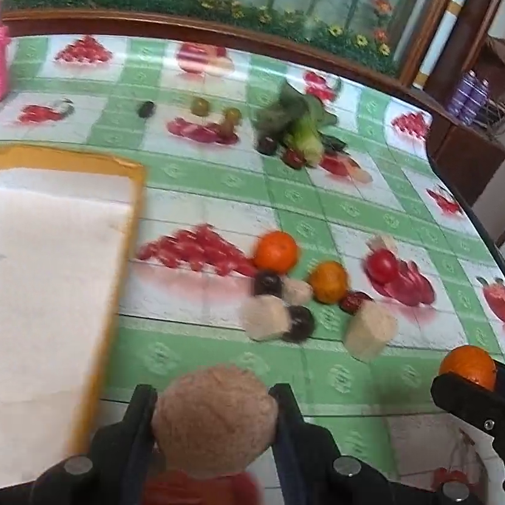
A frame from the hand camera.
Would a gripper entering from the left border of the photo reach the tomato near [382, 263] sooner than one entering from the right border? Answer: No
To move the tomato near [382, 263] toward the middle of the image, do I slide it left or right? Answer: Left
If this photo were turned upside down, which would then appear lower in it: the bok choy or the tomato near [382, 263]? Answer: The bok choy
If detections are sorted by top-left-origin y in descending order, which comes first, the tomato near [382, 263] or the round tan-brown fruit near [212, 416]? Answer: The round tan-brown fruit
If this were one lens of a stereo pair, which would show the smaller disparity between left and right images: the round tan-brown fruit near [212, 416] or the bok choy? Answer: The bok choy
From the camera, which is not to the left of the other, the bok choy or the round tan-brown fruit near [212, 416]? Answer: The bok choy
